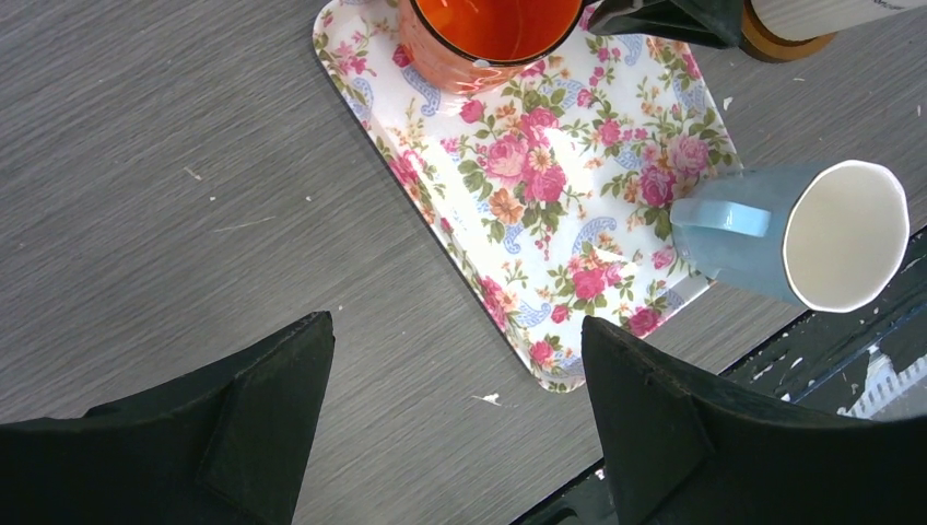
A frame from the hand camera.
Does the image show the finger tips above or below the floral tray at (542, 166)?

below

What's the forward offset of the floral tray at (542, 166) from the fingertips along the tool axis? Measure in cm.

17.5 centimetres

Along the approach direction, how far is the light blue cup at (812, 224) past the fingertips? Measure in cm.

11.4 centimetres

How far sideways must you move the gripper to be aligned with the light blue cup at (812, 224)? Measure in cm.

right by 21.0 centimetres

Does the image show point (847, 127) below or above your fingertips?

above

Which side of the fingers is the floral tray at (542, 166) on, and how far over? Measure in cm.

right by 5.7 centimetres

